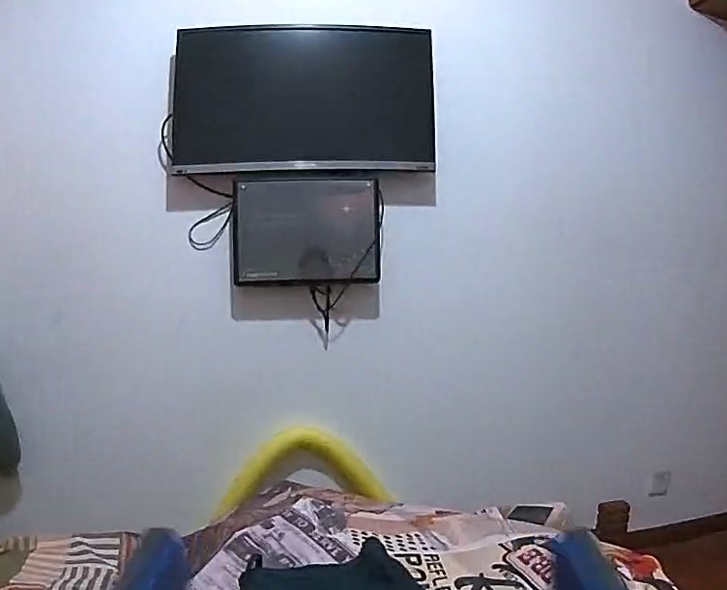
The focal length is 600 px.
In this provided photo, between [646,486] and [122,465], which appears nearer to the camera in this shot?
[122,465]

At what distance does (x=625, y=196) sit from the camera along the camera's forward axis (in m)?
1.807

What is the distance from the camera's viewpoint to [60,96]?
155.4 cm

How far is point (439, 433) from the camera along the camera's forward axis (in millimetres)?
1746

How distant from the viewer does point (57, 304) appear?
5.150 ft

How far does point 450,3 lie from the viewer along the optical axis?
170.7cm

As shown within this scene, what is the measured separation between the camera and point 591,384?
1816 millimetres

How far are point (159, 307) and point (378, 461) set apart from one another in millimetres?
784

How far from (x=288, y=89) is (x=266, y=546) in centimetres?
120.9

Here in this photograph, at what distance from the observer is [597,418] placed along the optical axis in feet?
5.986

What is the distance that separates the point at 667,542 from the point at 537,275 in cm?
113.5

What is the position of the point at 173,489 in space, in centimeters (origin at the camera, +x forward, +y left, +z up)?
(162.5, 56.7, -56.2)

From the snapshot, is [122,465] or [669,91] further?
[669,91]

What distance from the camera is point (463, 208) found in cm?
173.3

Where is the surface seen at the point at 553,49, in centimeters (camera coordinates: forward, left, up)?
(175.7, -60.7, 81.9)

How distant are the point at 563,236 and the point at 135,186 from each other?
1285 mm

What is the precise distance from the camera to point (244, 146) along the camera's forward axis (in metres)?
1.562

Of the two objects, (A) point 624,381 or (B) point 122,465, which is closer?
(B) point 122,465

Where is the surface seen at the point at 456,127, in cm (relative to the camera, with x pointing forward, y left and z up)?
(172.2, -27.5, 50.7)

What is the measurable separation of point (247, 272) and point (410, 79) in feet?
2.346

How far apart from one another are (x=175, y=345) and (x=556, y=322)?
1149 millimetres
